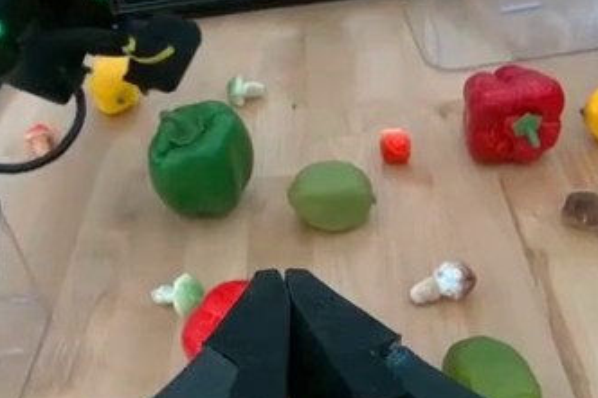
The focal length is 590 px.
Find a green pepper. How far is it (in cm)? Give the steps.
Location: (202, 144)
Endpoints: (198, 103), (204, 215)
Apparent span = sqrt((204 - 198)^2 + (215 - 103)^2) = 112 px
Physical span: about 8.4 cm
Depth = focal length * physical span / apparent span = 590 * 8.4 / 112 = 44.2 cm
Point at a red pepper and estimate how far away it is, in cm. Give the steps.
Location: (516, 99)
Endpoints: (515, 65), (515, 161)
Apparent span = 161 - 65 = 96 px
Physical span: about 7.2 cm
Depth = focal length * physical span / apparent span = 590 * 7.2 / 96 = 44.2 cm
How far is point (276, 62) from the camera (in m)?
0.60
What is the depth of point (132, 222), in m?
0.48
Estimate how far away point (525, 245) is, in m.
0.39
